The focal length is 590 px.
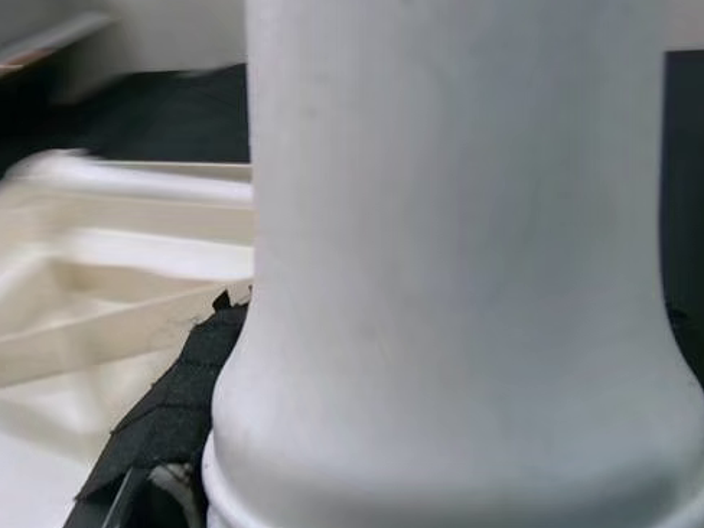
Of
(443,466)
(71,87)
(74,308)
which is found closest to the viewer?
(443,466)

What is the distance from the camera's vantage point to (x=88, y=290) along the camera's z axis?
390 millimetres

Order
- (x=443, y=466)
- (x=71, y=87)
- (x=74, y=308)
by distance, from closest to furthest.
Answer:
(x=443, y=466), (x=74, y=308), (x=71, y=87)

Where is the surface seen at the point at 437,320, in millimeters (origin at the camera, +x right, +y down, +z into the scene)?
(8, 5, 55)

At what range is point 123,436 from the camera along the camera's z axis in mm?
67

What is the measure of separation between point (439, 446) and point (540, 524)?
1.2 cm

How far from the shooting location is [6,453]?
0.293 meters

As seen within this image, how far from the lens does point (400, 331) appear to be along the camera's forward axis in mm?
56

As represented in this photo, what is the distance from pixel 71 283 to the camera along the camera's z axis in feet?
1.312

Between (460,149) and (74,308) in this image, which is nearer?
(460,149)

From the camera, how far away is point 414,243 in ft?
0.182

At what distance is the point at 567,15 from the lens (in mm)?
53

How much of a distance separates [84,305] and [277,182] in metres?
0.358

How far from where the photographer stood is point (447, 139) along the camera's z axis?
5.4 cm

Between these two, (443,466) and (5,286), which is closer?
(443,466)

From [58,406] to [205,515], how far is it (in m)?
0.281

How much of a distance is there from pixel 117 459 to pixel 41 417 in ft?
0.917

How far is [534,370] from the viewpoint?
0.181ft

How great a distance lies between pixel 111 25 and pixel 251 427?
886 millimetres

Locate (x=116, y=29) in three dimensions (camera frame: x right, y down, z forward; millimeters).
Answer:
(-326, -325, 811)

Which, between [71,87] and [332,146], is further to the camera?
[71,87]

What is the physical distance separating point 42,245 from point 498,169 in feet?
1.538

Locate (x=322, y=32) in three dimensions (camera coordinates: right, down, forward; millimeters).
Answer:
(-3, -22, 55)
